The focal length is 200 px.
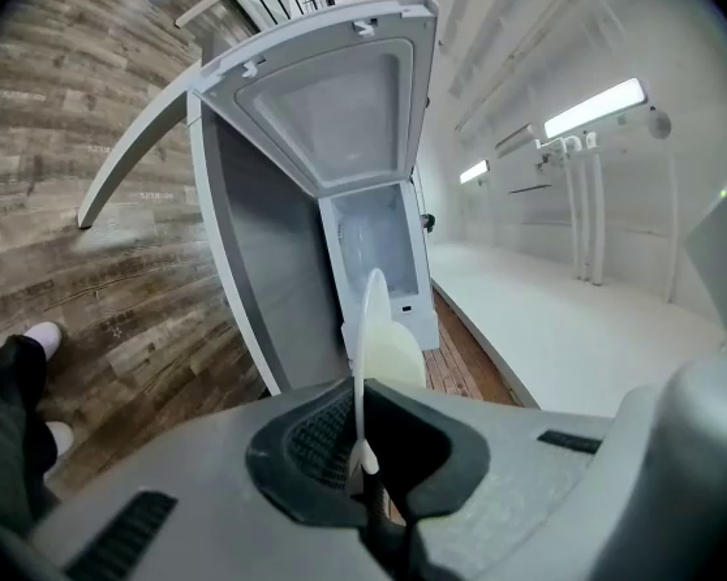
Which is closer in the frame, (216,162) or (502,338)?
(216,162)

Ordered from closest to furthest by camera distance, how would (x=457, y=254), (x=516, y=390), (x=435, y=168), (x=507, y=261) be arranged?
(x=516, y=390), (x=507, y=261), (x=457, y=254), (x=435, y=168)

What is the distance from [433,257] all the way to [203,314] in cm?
350.5

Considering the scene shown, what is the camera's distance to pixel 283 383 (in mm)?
263

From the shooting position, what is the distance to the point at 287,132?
221mm

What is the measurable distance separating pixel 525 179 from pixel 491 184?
4.741ft

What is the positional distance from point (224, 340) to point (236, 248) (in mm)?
1037

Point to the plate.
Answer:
[365,356]

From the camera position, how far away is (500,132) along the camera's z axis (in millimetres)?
2484

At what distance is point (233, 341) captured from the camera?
1.021 meters

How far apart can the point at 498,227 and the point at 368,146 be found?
403.9 centimetres

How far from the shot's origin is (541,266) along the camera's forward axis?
6.412 ft

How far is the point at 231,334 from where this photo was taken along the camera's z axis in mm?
1014

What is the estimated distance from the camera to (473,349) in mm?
1210

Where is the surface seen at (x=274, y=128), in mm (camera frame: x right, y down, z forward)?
(-119, -219, 204)

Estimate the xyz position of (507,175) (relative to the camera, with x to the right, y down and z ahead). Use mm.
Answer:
(2107, -1653, 2248)

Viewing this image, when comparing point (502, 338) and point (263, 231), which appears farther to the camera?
point (502, 338)

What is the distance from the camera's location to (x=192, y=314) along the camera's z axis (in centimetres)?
77.5
